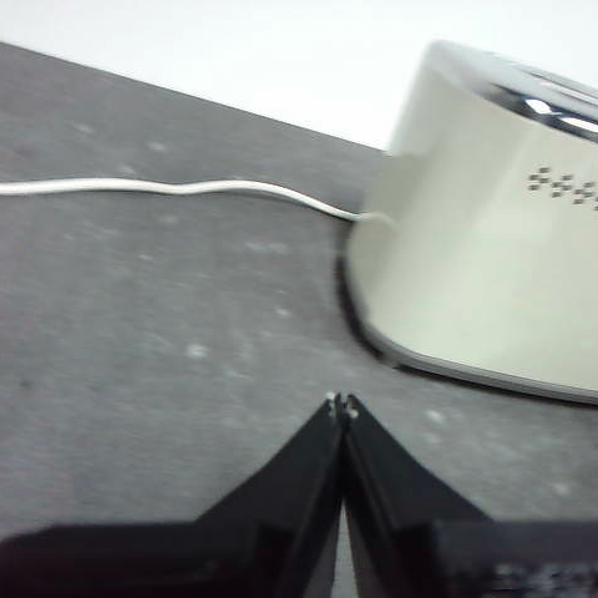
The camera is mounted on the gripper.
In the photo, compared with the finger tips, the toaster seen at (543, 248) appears higher.
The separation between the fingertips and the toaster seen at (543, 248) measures 0.214 meters.
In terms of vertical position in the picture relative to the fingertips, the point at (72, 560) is further down.
